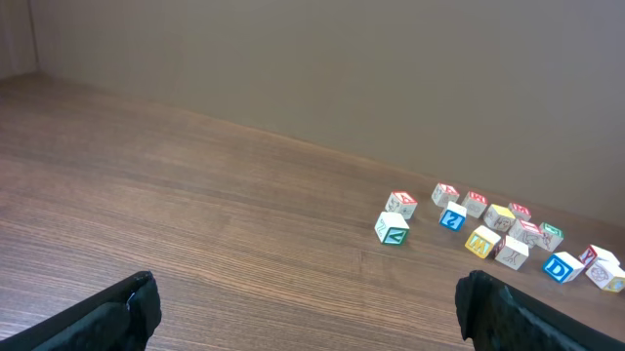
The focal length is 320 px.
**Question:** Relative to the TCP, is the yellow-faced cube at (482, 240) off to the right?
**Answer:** Yes.

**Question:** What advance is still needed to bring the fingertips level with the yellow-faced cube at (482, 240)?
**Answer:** 27.8 cm.

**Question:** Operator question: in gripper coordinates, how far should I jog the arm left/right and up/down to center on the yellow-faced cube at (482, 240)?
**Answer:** 23.1 cm right and 19.6 cm down.

